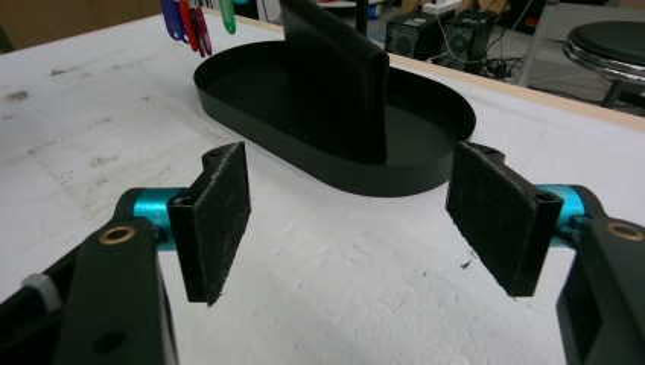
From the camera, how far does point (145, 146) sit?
0.983ft

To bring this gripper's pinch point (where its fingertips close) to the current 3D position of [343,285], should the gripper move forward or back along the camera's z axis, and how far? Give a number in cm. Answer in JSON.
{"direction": "forward", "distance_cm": 7.7}

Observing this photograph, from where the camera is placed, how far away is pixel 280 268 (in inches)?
7.83

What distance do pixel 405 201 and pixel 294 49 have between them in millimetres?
205

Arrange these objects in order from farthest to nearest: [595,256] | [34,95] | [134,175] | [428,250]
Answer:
[34,95]
[134,175]
[428,250]
[595,256]

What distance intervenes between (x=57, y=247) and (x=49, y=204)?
0.050 m

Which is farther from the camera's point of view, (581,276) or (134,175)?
(134,175)

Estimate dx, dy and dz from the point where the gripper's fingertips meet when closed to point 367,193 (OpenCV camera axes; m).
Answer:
(0.024, 0.002, 0.130)

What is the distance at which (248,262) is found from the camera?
20.3 centimetres

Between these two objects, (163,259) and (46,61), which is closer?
(163,259)

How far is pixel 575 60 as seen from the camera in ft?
2.719

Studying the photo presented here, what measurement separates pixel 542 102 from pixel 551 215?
14.08 inches

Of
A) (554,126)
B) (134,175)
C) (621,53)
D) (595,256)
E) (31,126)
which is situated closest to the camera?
(595,256)

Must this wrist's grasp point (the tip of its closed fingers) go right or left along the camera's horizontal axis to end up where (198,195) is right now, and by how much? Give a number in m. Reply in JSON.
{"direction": "left", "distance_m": 0.038}

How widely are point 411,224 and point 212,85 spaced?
0.937 feet

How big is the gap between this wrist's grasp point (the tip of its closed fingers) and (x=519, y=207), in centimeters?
5.2

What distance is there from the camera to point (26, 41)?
1.532 meters

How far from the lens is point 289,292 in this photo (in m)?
0.187

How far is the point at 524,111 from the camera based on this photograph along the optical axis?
330 millimetres

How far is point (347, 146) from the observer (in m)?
0.289

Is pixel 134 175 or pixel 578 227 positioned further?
pixel 134 175

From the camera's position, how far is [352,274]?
19.4 centimetres

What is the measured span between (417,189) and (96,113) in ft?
1.105

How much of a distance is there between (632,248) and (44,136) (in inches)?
16.47

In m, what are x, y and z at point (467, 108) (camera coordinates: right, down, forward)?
(0.123, -0.062, 0.279)

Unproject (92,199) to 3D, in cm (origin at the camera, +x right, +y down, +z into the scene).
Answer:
(-17.4, 1.4, 24.9)

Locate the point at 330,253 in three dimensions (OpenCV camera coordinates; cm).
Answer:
(0.5, 4.4, 20.6)
